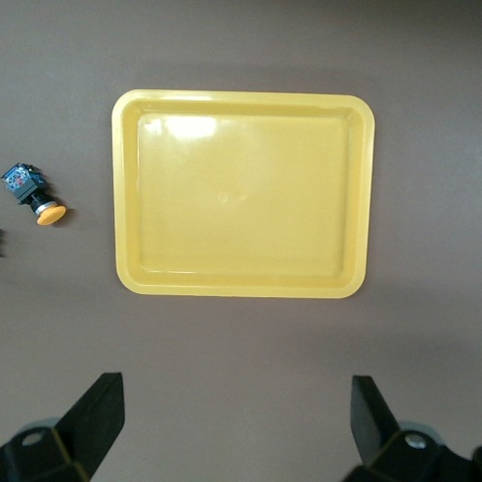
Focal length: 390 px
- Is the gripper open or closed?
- Open
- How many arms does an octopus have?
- Eight
- Moving forward 70 centimetres along where it's aimed, does the hand stay short of the yellow tray at (124, 201)? Yes or no?
- no
- Need the left-right offset of the yellow tray at (124, 201) wrt the fingertips. Tell me briefly.
- 17.2 centimetres left.
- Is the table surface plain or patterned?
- Plain
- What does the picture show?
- An empty yellow tray lies on a plain grey surface, with a small dark blue and orange object to its left and two black gripper fingers at the bottom.
